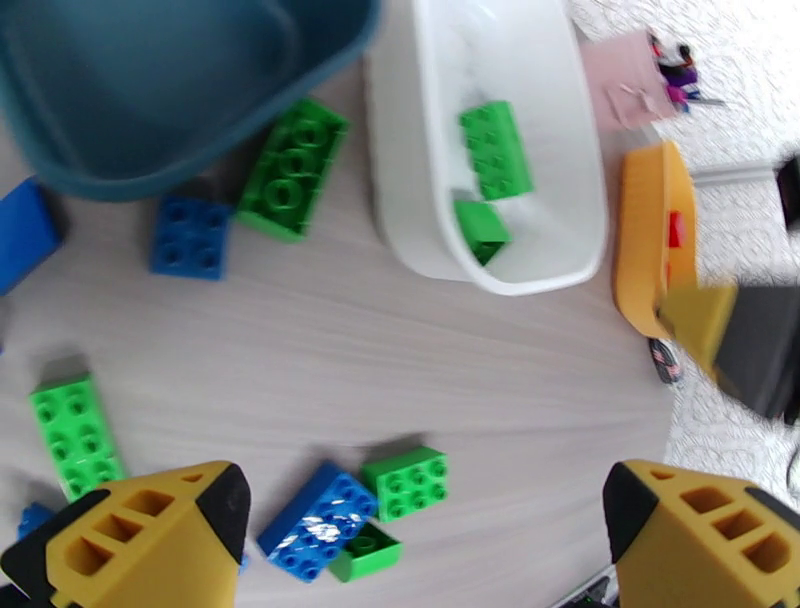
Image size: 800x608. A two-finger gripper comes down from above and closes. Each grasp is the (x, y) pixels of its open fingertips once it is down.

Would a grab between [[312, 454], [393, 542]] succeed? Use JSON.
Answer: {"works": true}

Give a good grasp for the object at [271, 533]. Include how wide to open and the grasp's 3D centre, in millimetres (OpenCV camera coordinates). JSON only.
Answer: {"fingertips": [[337, 583], [361, 451]], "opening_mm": 88, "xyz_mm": [-35, 125, 205]}

